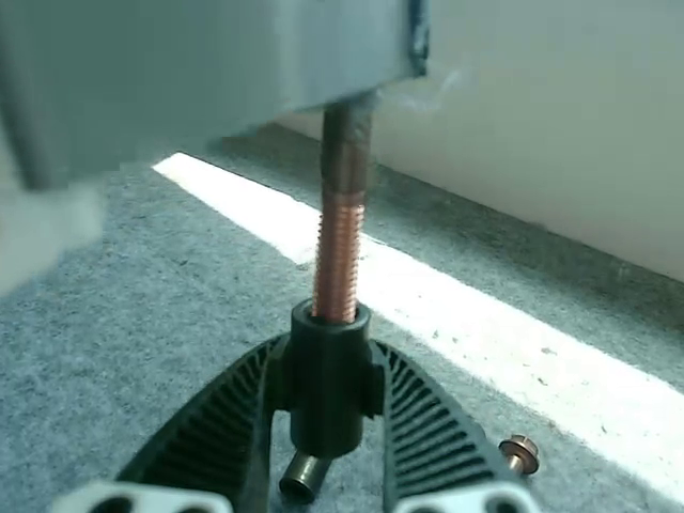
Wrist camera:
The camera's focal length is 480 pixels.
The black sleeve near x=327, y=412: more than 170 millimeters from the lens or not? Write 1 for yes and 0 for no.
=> 0
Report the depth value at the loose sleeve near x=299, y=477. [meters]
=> Approximately 0.224 meters
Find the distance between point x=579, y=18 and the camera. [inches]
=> Approximately 15.6 inches
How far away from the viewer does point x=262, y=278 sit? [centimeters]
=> Approximately 36.8 centimeters
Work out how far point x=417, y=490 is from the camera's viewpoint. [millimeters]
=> Approximately 79 millimeters
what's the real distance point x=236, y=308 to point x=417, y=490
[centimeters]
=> Approximately 27.3 centimeters
